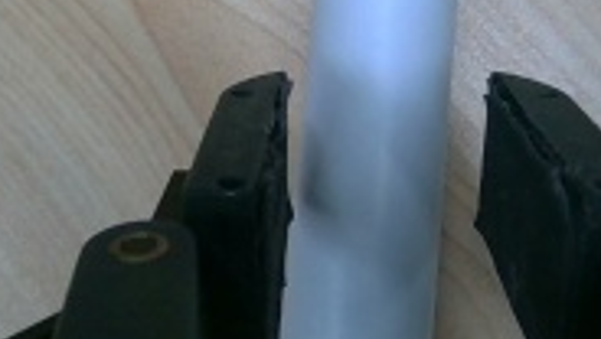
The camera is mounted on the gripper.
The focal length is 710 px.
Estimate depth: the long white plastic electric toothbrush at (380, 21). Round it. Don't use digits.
Four inches.
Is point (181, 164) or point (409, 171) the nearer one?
Point (409, 171).
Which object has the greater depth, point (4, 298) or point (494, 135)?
Point (4, 298).
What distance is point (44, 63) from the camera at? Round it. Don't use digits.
Five inches.
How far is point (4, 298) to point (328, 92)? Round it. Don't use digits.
Three inches.
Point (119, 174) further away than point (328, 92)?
Yes.
